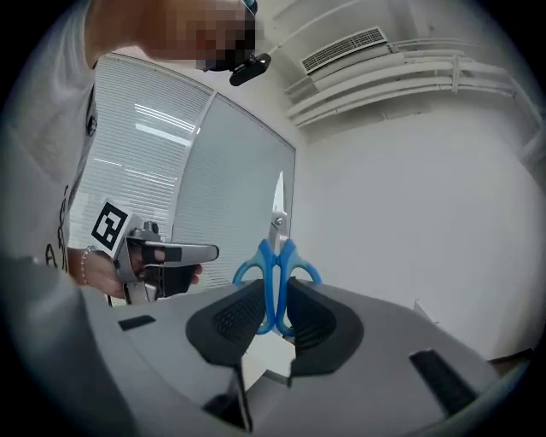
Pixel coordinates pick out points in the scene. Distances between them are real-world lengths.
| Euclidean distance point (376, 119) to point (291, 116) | 41.4 in |
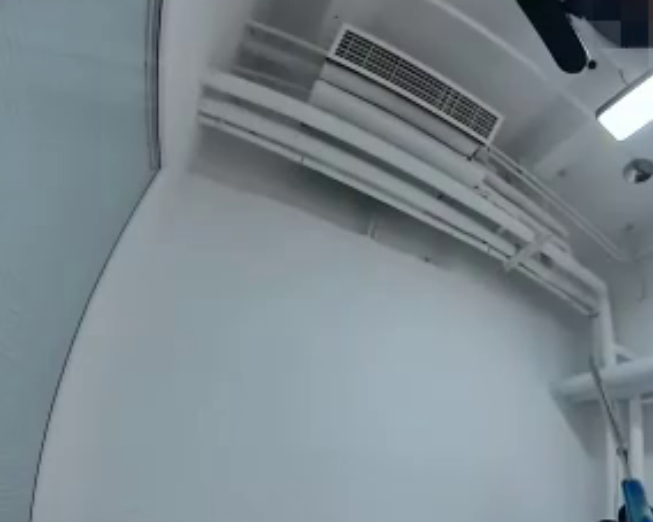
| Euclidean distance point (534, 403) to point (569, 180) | 63.7 in |
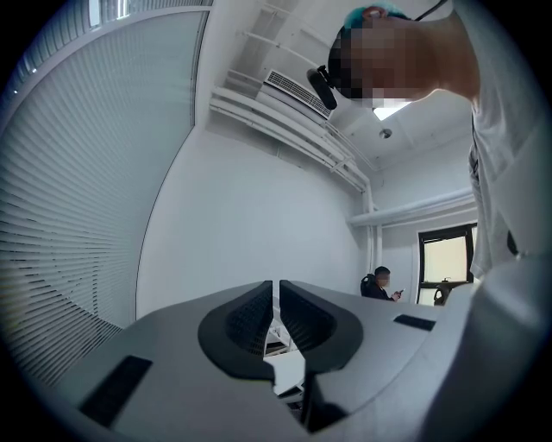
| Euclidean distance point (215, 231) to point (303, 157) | 71.0 in |
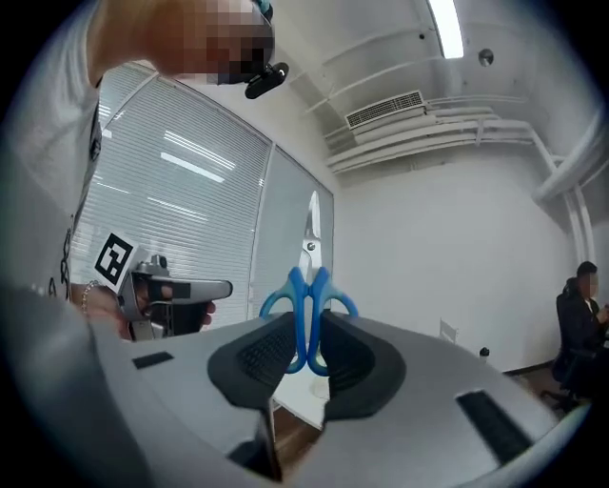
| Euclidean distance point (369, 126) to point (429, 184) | 39.9 in |
